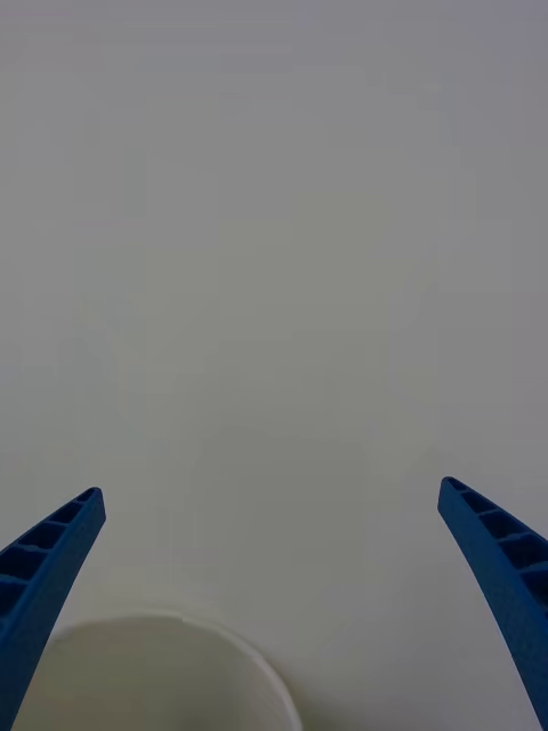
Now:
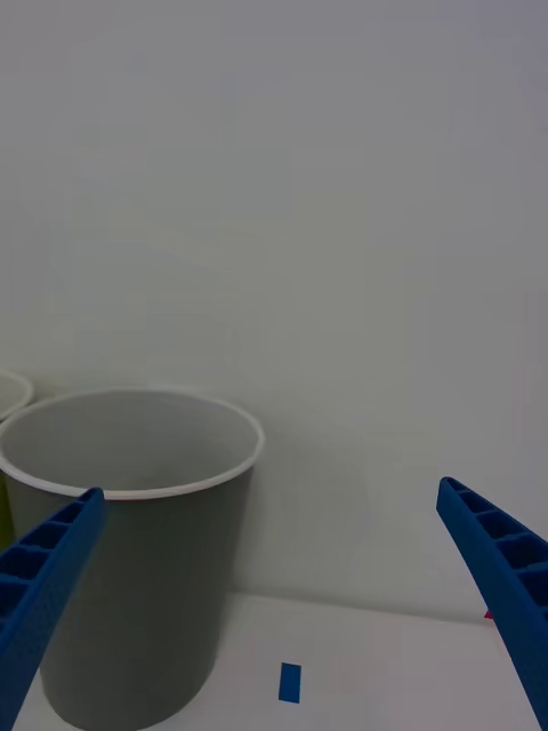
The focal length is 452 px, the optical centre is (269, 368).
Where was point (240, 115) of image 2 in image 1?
out of view
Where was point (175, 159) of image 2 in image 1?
out of view
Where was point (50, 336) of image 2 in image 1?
[330, 630]
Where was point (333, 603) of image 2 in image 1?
out of view
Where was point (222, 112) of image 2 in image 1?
out of view
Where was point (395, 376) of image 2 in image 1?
out of view
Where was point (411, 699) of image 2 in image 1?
out of view
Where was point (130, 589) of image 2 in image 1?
out of view
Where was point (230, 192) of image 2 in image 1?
out of view
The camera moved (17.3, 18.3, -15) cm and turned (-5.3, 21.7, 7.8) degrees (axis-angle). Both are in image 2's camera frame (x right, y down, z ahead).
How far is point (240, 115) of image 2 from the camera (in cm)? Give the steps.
In image 1: out of view, so can't triangulate
Depth by eye ≈ 39.8 cm
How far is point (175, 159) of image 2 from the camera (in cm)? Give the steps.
In image 1: out of view, so can't triangulate
Depth by eye ≈ 41.1 cm
